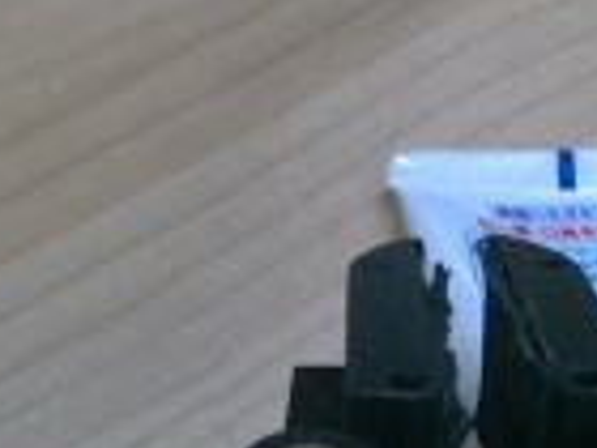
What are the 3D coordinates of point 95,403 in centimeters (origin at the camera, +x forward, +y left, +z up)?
(14.7, 3.2, -2.8)

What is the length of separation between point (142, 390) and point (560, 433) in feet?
0.285

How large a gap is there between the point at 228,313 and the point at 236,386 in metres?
0.013

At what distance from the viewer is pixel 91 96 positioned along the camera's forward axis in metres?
0.175

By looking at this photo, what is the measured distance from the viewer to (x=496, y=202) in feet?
0.518

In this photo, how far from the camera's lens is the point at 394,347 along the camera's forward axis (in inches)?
3.35

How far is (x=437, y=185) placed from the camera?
0.159m

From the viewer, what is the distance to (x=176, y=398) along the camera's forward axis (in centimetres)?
14.7

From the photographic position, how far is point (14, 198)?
16.4 cm

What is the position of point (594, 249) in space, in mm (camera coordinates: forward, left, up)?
(151, -49, -4)

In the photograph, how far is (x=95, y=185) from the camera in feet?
0.544

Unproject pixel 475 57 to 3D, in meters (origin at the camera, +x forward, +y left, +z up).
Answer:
(0.181, -0.035, 0.032)

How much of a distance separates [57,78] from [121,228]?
34 mm

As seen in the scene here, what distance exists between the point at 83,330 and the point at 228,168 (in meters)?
0.038

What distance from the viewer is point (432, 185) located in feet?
0.522

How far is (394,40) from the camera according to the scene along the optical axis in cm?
18.2

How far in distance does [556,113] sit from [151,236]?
7.9 cm

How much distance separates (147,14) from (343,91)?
42 mm
